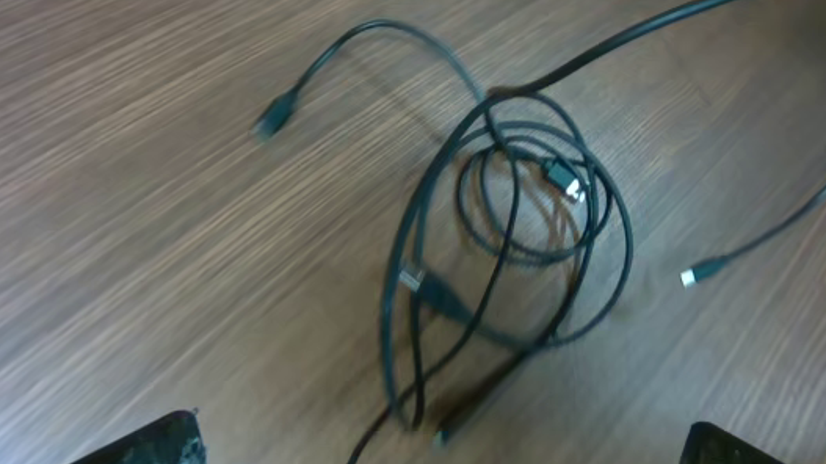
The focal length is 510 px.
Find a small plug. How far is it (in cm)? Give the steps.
Location: (279, 112)
Opposite edges: (257, 134), (297, 94)
Apparent span = √((297 − 257)² + (134 − 94)²) = 57 px
Real span ≈ 3.0 cm
Depth = focal length × real span ÷ apparent span = 510 × 3.0 ÷ 57 = 26.8 cm
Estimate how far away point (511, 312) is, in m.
0.29
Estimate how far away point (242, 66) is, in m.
0.27
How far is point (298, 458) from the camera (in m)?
0.23
